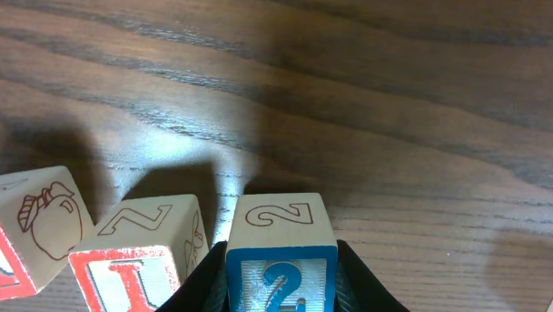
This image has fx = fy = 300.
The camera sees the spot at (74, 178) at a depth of 4.2 inches.
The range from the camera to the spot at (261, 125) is 4.0 inches.
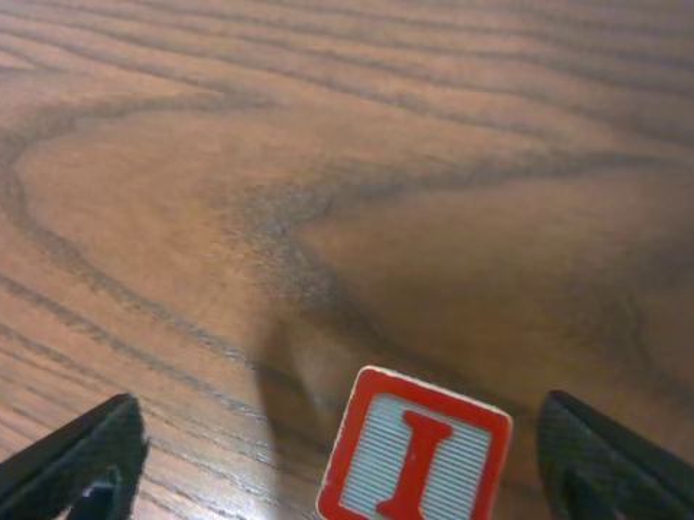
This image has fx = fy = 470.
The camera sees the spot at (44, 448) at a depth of 2.7 inches.
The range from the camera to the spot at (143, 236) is 5.8 inches.
